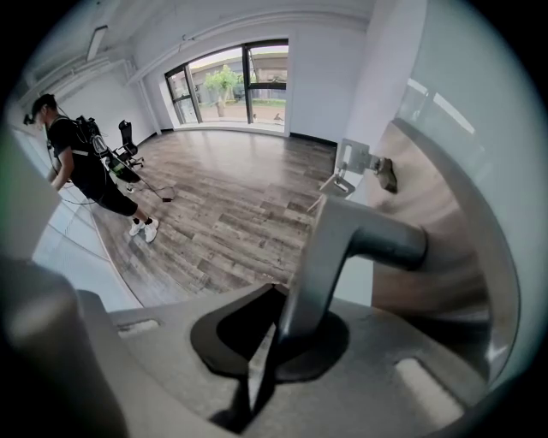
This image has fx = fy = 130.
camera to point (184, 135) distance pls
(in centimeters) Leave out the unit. 270
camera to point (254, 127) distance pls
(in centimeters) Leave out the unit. 253
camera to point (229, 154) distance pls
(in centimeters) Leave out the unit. 202
